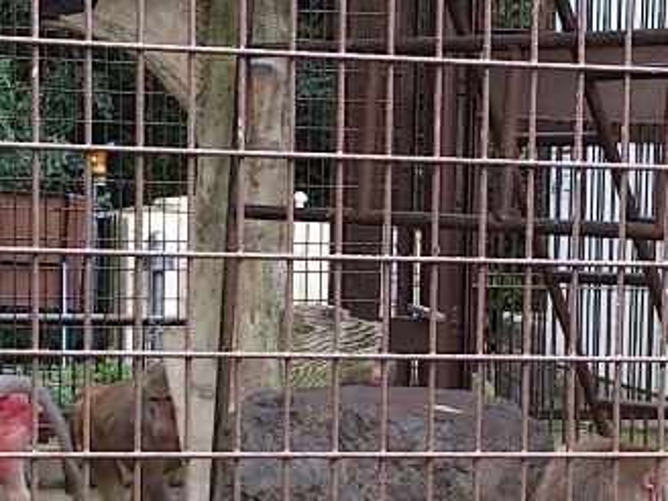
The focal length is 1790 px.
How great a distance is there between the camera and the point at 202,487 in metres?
7.73

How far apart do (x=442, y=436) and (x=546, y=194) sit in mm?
2490

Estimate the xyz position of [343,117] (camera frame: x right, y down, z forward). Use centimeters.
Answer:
(2, -23, 309)

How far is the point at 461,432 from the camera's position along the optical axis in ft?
21.9

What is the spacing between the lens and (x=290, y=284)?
3.12 metres

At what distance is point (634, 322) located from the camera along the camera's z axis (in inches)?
359

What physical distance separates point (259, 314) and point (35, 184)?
5025mm

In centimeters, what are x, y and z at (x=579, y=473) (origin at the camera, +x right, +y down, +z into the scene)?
(59, 54, 427)

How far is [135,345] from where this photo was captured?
3.20m

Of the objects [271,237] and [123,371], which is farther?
[123,371]

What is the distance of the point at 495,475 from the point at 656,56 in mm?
1673

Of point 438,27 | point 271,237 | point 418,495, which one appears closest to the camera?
point 438,27

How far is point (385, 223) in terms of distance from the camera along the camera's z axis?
119 inches

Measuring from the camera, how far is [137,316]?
3.04 meters

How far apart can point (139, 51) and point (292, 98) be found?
237 cm

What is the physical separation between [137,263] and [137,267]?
2 centimetres

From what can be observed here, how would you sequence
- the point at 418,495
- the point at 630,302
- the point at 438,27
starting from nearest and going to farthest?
1. the point at 438,27
2. the point at 418,495
3. the point at 630,302

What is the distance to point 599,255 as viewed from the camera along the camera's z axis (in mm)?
9862

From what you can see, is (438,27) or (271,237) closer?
(438,27)

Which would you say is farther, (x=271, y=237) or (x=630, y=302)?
(x=630, y=302)

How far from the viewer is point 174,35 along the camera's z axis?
767cm

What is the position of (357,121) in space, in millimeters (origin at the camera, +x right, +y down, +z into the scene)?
(126, -678, 9529)

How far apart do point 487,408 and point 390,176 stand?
4239 millimetres
